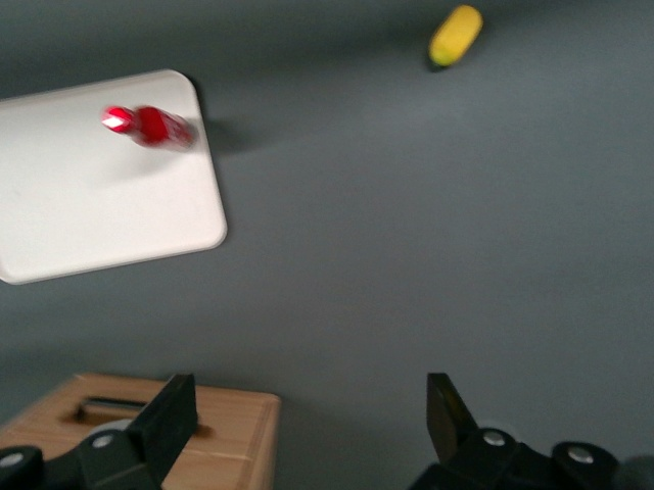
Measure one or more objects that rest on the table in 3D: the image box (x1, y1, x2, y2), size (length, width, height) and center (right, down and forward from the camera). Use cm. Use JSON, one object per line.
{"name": "yellow corn", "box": [429, 5, 483, 67], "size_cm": [7.9, 4.6, 5.5], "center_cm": [17.1, -28.3, 53.8]}

